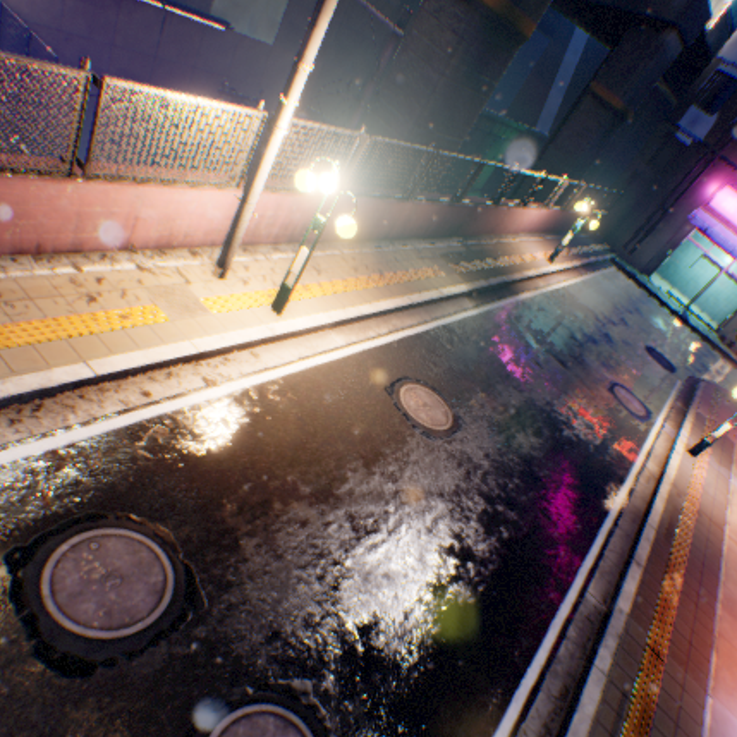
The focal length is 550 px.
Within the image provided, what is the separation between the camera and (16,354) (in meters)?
5.84

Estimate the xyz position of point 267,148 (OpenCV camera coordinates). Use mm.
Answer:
(-1301, -2811, 7623)

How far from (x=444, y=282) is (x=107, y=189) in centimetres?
799

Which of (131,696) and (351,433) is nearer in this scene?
(131,696)

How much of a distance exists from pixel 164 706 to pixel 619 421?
39.3 ft

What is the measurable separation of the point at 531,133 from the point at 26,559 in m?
52.5

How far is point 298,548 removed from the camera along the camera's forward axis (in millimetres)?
5912

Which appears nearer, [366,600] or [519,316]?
[366,600]

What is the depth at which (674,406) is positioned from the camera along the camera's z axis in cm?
1617

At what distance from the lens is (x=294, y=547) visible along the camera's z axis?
232 inches

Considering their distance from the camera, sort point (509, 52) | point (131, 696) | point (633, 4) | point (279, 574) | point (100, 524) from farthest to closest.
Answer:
point (633, 4) > point (509, 52) > point (279, 574) > point (100, 524) > point (131, 696)

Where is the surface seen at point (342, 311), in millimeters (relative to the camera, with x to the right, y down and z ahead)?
(-430, -932, 9864)

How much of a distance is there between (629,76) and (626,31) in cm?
208

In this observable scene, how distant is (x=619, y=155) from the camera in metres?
58.1

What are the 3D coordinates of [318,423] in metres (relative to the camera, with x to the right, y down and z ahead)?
(-0.68, 0.81, 7.65)

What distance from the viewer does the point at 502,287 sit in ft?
52.3

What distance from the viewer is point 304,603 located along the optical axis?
17.8 feet

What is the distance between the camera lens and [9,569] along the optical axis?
444 cm

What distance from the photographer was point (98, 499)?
527cm

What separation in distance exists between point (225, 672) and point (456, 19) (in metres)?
13.7

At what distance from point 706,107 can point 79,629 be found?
3281 centimetres

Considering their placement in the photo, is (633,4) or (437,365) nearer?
(437,365)

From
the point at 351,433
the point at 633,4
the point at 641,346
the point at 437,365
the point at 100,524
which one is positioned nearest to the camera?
the point at 100,524
